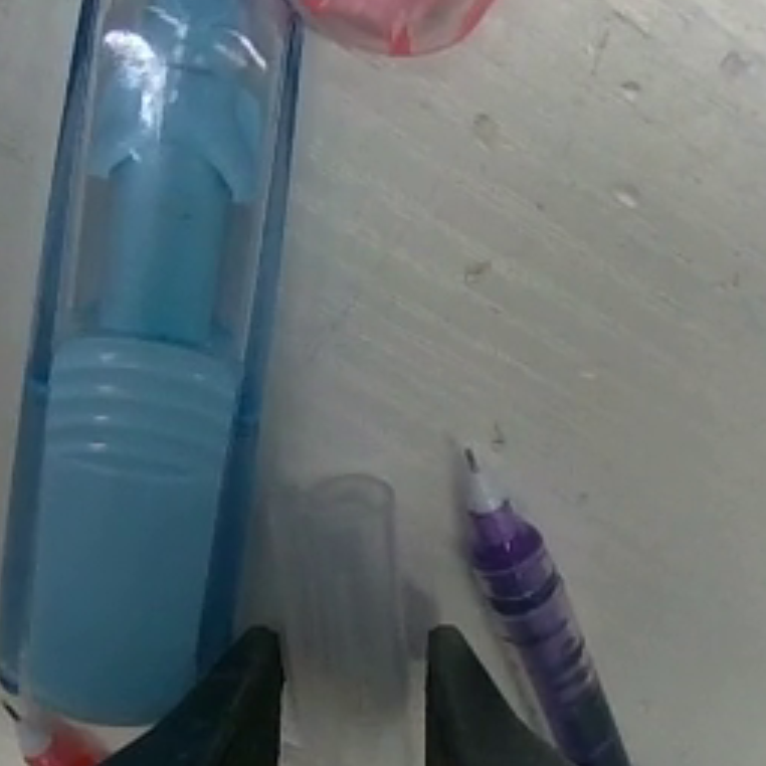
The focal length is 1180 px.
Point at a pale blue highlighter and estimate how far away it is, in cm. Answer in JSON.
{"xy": [179, 122], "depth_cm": 10.9}
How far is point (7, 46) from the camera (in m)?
0.114
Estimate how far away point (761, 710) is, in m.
0.165
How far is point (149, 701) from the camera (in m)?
0.135
